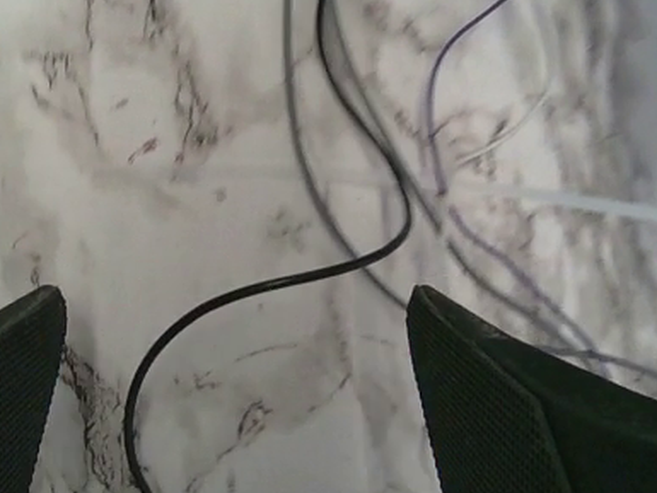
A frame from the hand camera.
[INFO] tool tip to the pale thin strip near (654, 210): 24.9 centimetres.
